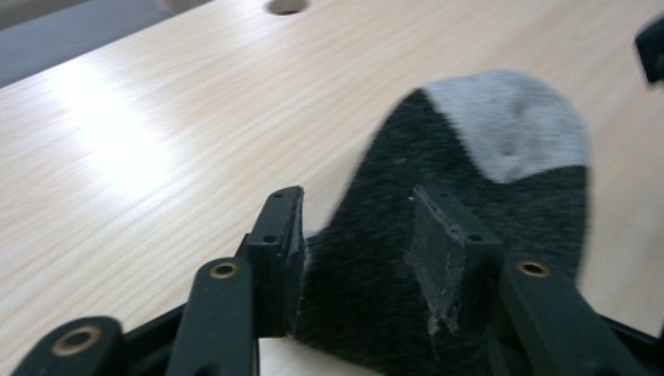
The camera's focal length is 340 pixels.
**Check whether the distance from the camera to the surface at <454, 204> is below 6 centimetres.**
No

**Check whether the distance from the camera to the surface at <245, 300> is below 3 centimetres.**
No

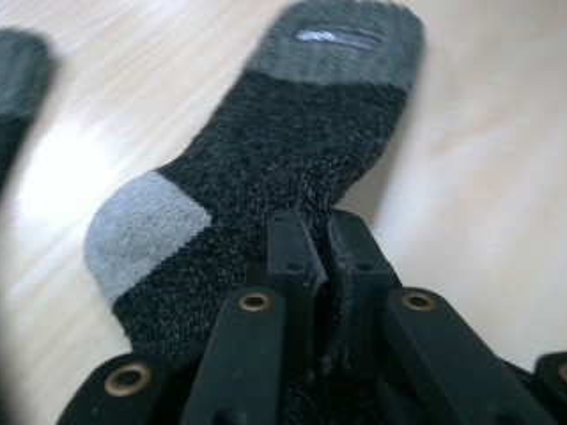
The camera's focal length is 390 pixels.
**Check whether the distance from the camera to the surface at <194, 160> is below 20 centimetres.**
Yes

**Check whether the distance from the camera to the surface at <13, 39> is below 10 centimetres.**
No

